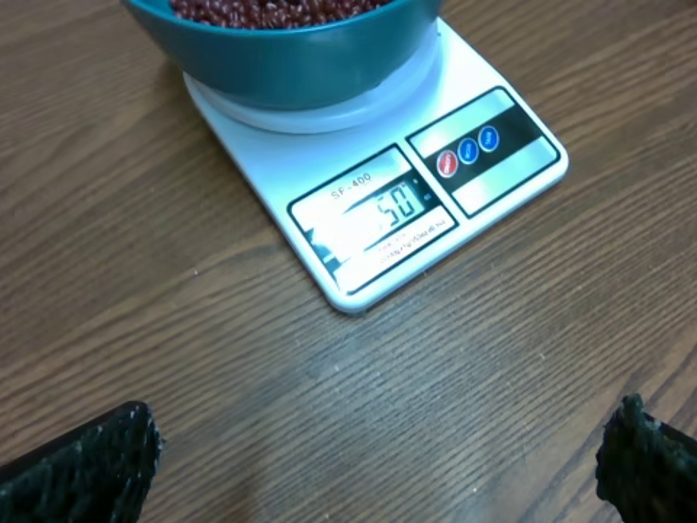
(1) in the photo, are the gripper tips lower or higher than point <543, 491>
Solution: higher
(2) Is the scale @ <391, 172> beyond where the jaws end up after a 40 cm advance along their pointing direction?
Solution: no
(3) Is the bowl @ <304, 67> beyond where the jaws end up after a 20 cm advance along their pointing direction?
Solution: no
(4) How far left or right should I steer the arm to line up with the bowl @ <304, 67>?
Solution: left by 3.3 cm
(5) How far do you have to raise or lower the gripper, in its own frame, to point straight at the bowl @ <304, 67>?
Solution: up by 6.0 cm
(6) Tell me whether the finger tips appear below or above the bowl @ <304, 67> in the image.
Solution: below
